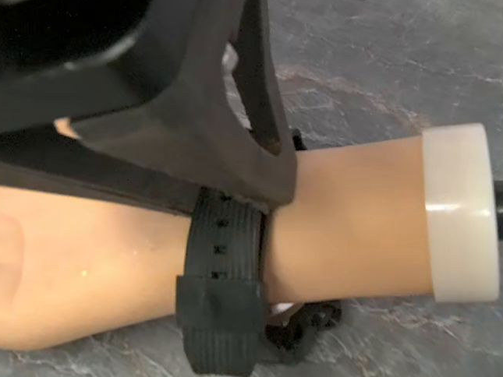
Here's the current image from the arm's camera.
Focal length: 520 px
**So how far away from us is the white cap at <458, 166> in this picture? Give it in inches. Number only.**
5.5

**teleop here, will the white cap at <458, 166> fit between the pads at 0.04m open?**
Yes.

